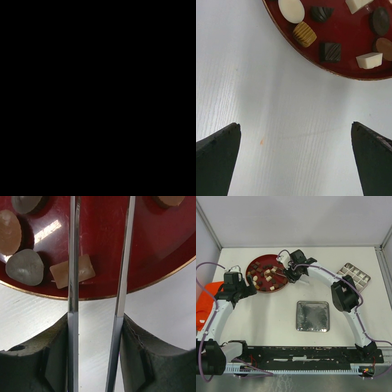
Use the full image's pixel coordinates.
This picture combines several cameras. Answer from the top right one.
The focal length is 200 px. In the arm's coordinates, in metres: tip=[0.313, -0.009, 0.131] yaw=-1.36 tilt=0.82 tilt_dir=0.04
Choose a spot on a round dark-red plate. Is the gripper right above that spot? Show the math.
Round dark-red plate: pixel (349, 35)
Going straight down, the gripper lands at: (280, 108)
Gap right in the image ≈ 0.098 m
Gap up in the image ≈ 0.100 m
Image right, in the arm's axes = (cos(yaw), sin(yaw)) = (cos(-1.36), sin(-1.36)) = (0.209, -0.978)
Image up, in the arm's axes = (-sin(yaw), cos(yaw)) = (0.978, 0.209)
Move = gap right × image right + gap up × image up = 0.098 × (0.209, -0.978) + 0.100 × (0.978, 0.209) = (0.118, -0.075) m
Target = tip + move = (0.313, -0.009) + (0.118, -0.075) = (0.431, -0.084) m
Length of the move = √(0.118² + (-0.075)²) = 0.140 m
Lined up (within 0.02 m)? 0.140 ≥ 0.02, so no
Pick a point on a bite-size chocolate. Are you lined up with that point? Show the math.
Bite-size chocolate: pixel (304, 33)
Going straight down, the gripper lands at: (280, 108)
Gap right in the image ≈ 0.027 m
Gap up in the image ≈ 0.093 m
Image right, in the arm's axes = (cos(yaw), sin(yaw)) = (cos(-1.36), sin(-1.36)) = (0.209, -0.978)
Image up, in the arm's axes = (-sin(yaw), cos(yaw)) = (0.978, 0.209)
Move = gap right × image right + gap up × image up = 0.027 × (0.209, -0.978) + 0.093 × (0.978, 0.209) = (0.097, -0.007) m
Target = tip + move = (0.313, -0.009) + (0.097, -0.007) = (0.410, -0.016) m
Length of the move = √(0.097² + (-0.007)²) = 0.097 m
Lined up (within 0.02 m)? 0.097 ≥ 0.02, so no
